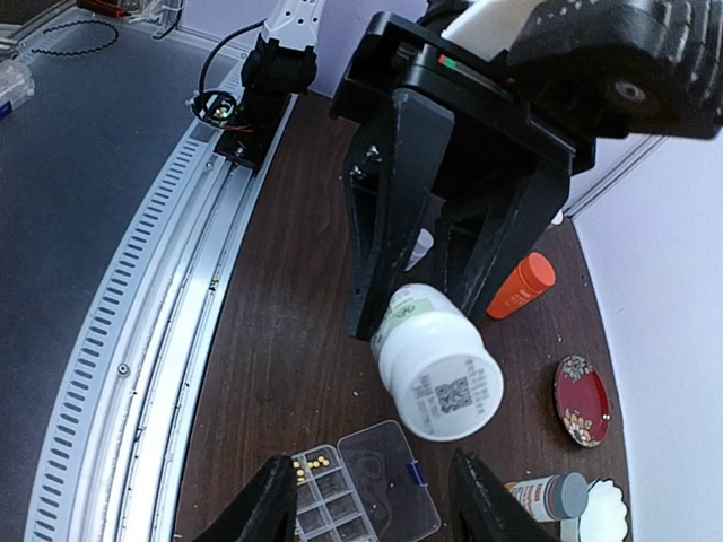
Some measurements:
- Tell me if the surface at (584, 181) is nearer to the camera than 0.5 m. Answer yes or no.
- No
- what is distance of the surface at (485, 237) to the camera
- 0.128 m
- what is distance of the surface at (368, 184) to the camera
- 0.145 m
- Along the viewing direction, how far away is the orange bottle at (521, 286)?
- 0.482 m
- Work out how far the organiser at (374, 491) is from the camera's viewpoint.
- 0.333 m
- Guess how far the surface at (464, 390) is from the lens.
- 0.081 m
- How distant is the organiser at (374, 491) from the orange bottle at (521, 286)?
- 0.316 m
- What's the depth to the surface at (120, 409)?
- 0.273 m
